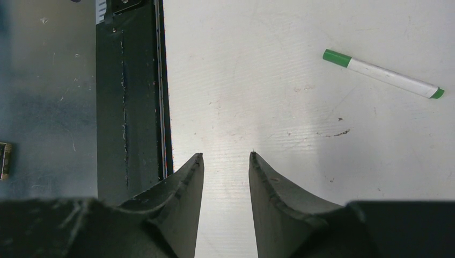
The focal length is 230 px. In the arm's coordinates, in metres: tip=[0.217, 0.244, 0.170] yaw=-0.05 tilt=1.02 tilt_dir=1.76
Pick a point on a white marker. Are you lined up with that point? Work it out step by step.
White marker: pixel (416, 86)
Spot straight below the gripper: (271, 156)
Offset right in the picture ≈ 0.156 m
Offset up in the picture ≈ 0.072 m
Picture right, in the arm's axes = (cos(yaw), sin(yaw)) = (cos(-0.05), sin(-0.05)) = (0.999, -0.050)
Picture up, in the arm's axes = (-sin(yaw), cos(yaw)) = (0.050, 0.999)
Move = offset right × picture right + offset up × picture up = 0.156 × (0.999, -0.050) + 0.072 × (0.050, 0.999) = (0.159, 0.064) m
Target = tip + move = (0.217, 0.244) + (0.159, 0.064) = (0.376, 0.308) m
Distance to move = √(0.159² + 0.064²) = 0.171 m
Lined up (within 0.02 m)? 0.171 ≥ 0.02, so no
